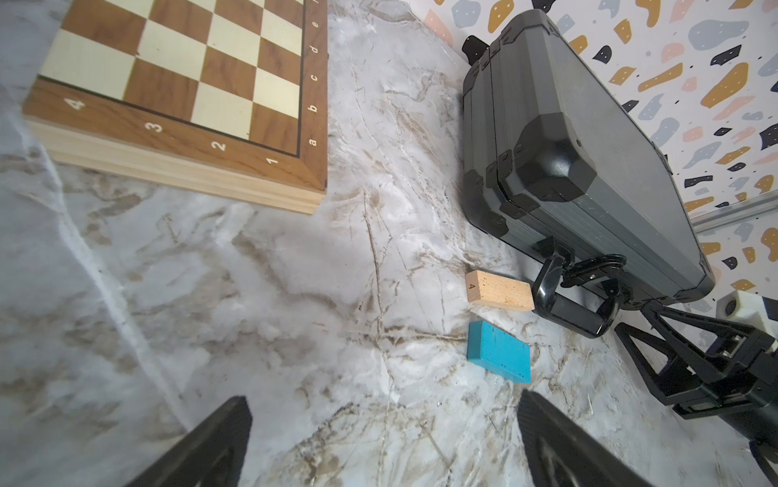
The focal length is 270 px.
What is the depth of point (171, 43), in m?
0.141
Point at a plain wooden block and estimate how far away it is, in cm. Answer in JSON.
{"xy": [499, 291], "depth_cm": 24.1}
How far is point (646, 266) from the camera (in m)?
0.281
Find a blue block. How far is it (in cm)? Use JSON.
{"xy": [499, 352], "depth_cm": 21.6}
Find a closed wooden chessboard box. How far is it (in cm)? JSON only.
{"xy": [189, 83], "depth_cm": 13.9}
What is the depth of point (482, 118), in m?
0.281
